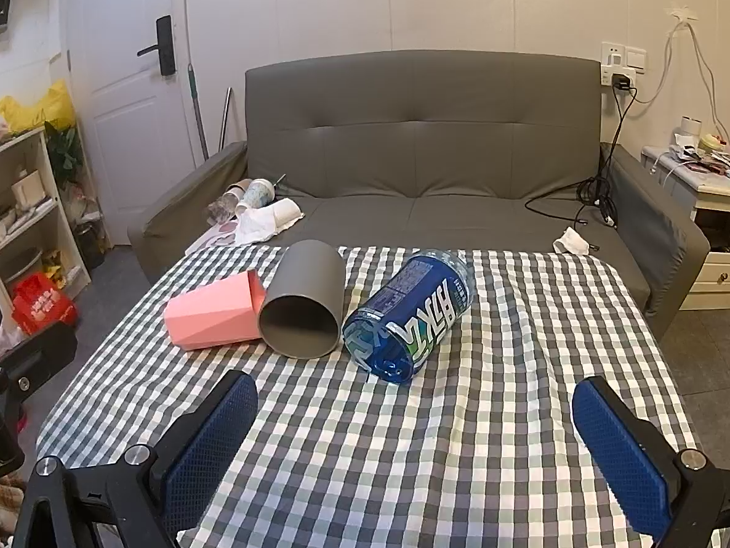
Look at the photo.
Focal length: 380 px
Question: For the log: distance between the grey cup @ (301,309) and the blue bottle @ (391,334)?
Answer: 12.5 centimeters

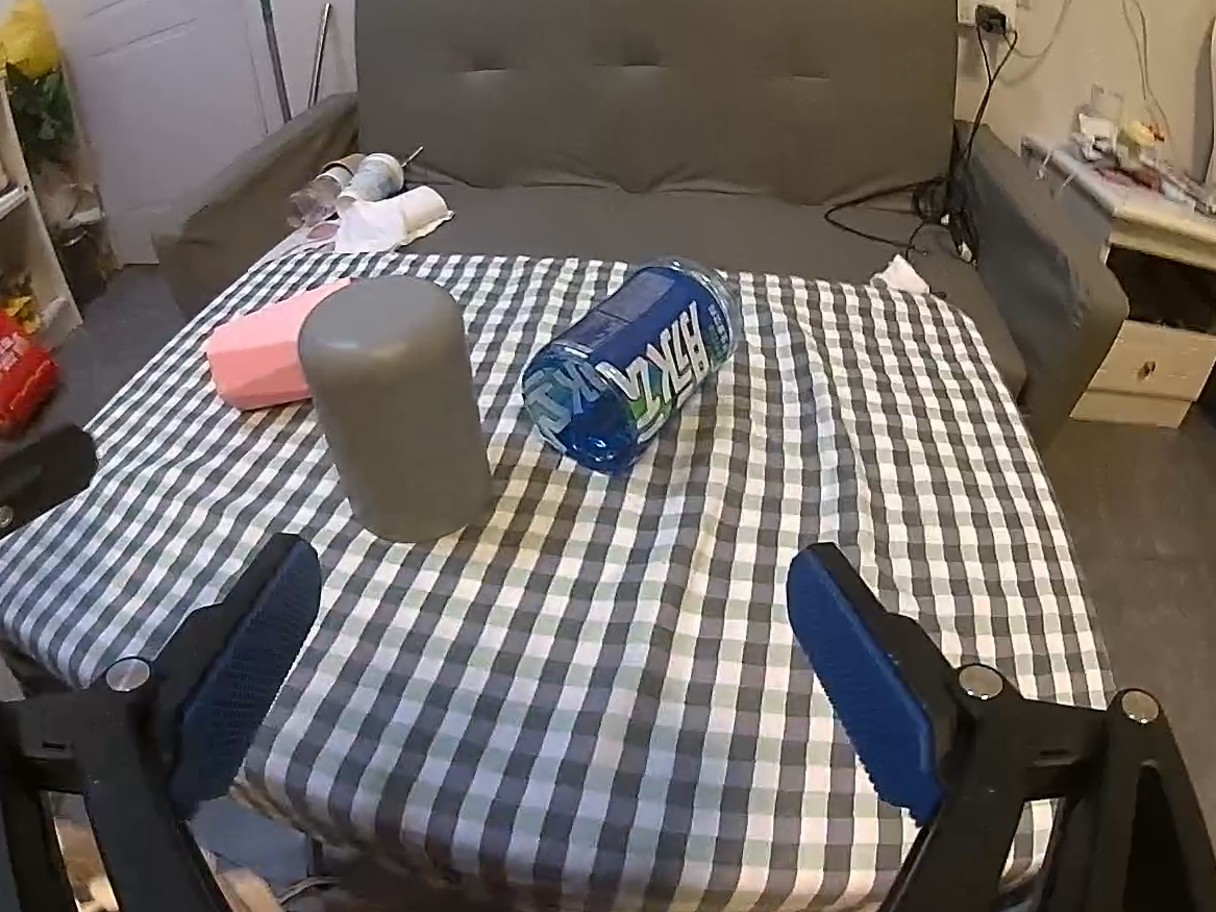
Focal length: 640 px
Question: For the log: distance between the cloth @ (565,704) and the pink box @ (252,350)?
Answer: 24.7 centimeters

